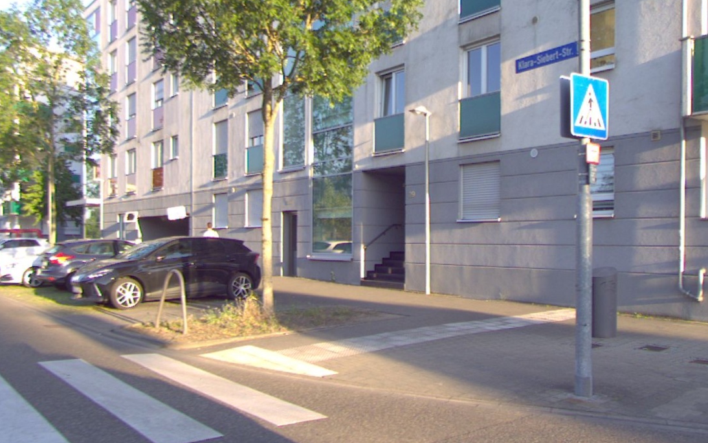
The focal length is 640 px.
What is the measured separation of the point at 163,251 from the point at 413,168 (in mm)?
6769

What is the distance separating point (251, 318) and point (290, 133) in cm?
1288

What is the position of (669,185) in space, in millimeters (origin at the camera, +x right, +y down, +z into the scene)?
(5801, -637, 11758)

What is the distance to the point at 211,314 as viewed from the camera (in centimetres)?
1133

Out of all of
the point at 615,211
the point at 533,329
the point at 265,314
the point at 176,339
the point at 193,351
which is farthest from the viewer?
the point at 615,211

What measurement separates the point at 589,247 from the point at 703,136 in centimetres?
292

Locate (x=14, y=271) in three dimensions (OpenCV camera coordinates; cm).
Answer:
(-1026, 147, 1951)

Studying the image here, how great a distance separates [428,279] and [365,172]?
13.5 feet

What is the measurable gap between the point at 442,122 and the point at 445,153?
790 mm

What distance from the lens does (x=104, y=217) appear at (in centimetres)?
3720

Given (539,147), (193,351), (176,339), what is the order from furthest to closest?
(539,147) > (176,339) > (193,351)

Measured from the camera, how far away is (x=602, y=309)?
12.6 m

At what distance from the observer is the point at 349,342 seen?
8.99 metres

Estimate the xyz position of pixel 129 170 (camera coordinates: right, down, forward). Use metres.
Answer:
(-12.00, -2.59, 34.54)

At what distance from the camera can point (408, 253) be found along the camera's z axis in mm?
17179

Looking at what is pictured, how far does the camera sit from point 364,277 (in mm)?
18668

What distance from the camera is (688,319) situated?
11.0m

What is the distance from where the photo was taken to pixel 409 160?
17191mm

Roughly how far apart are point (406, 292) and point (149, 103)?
20.9 m

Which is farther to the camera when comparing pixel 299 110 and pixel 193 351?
pixel 299 110

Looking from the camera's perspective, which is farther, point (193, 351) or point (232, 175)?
point (232, 175)

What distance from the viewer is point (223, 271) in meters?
14.9

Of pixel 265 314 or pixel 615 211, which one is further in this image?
pixel 615 211
